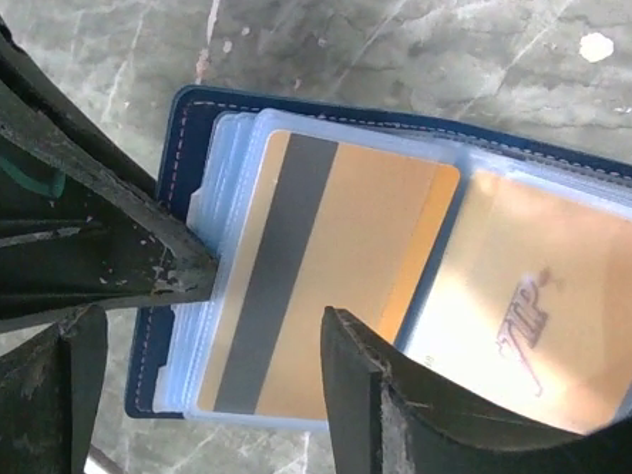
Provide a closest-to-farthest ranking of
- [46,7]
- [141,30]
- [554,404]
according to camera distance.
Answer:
[554,404], [141,30], [46,7]

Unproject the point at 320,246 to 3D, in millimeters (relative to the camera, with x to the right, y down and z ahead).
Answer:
(1, 3, 163)

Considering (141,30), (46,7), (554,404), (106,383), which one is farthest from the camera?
(106,383)

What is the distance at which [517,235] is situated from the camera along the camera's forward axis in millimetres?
168

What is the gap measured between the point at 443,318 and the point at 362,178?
0.167ft

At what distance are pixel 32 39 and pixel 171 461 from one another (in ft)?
0.637

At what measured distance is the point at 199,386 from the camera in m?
0.170

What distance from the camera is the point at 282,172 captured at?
15.1 cm

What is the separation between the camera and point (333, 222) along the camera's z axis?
0.530ft

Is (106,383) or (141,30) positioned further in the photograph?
(106,383)

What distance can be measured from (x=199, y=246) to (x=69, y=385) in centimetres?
5.4

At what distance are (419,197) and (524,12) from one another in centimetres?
5.5

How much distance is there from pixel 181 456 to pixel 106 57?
0.168 m

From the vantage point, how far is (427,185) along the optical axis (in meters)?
0.166

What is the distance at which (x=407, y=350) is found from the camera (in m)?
0.189

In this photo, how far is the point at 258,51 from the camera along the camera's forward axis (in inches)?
8.13

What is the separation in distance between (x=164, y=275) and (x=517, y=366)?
9.7 cm

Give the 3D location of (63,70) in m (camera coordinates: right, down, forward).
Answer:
(-0.107, -0.071, 0.251)

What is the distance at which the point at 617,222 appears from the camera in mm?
155

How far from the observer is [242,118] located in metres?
0.147

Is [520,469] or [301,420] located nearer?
[520,469]

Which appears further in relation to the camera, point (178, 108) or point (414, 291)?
point (414, 291)

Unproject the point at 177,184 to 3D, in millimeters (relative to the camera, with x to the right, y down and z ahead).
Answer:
(-35, -13, 153)
